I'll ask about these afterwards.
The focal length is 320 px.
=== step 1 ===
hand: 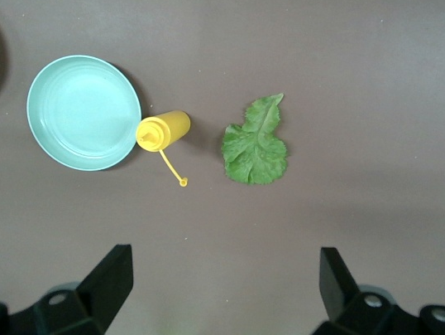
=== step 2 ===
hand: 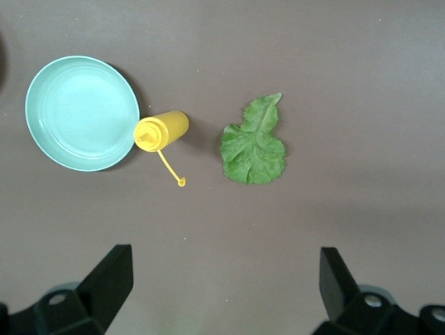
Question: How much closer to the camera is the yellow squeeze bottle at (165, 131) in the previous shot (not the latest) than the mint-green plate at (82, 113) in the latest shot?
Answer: 14.0 cm.

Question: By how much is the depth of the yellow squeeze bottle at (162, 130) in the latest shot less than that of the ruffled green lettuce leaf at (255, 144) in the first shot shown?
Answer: 13.7 cm.

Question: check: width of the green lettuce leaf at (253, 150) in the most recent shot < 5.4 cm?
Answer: No.

